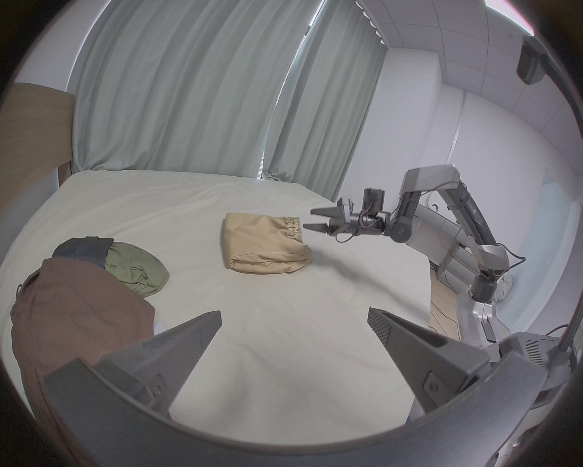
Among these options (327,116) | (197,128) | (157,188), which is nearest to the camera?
(157,188)

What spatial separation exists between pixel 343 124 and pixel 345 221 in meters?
1.862

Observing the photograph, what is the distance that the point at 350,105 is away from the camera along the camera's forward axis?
149.2 cm

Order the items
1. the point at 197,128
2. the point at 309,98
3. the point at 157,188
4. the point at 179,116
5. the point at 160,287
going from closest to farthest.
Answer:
the point at 160,287, the point at 157,188, the point at 179,116, the point at 197,128, the point at 309,98

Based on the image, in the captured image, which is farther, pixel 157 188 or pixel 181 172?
pixel 181 172

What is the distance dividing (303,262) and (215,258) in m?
0.228

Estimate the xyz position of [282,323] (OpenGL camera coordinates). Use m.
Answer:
(-0.016, -0.164, -0.263)

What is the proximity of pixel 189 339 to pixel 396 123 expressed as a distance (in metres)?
2.548

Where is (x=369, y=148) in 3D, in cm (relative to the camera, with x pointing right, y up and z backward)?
(106.9, 116.2, -185.1)

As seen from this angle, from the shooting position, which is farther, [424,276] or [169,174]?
[169,174]

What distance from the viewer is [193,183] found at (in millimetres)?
760

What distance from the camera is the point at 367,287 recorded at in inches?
17.05

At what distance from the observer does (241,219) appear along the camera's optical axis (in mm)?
490

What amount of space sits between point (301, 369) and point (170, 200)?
2.166ft

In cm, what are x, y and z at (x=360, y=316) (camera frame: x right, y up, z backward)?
(16.1, -19.2, -32.6)

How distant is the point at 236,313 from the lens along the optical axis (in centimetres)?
25.1

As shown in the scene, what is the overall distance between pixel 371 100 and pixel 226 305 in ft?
8.850

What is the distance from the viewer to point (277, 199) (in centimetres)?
92.0

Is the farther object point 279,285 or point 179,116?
point 179,116

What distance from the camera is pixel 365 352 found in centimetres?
24.2

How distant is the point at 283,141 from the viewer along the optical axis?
132.7 cm

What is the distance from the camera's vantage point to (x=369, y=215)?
386 mm

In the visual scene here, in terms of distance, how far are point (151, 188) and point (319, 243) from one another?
762mm
